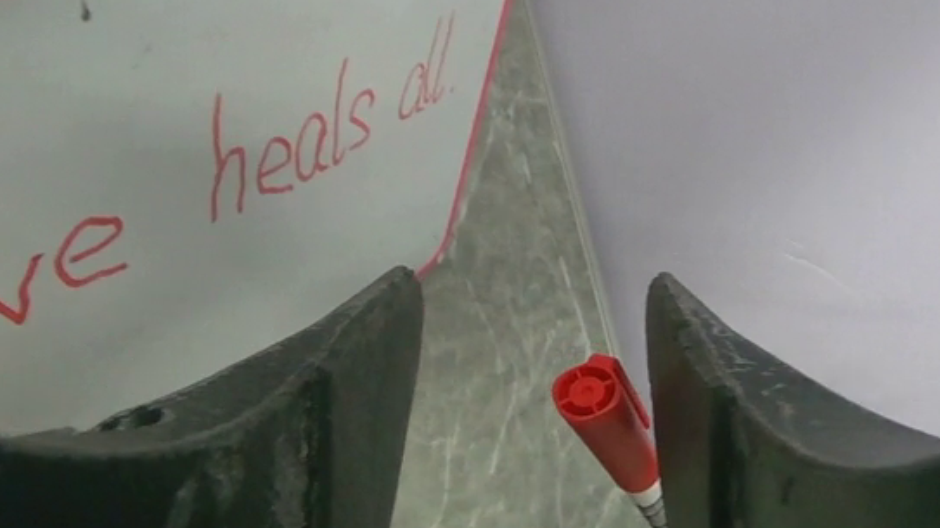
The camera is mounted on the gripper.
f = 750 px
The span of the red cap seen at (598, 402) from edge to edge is 1.2cm.
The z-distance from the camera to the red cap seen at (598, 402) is 12.9cm.
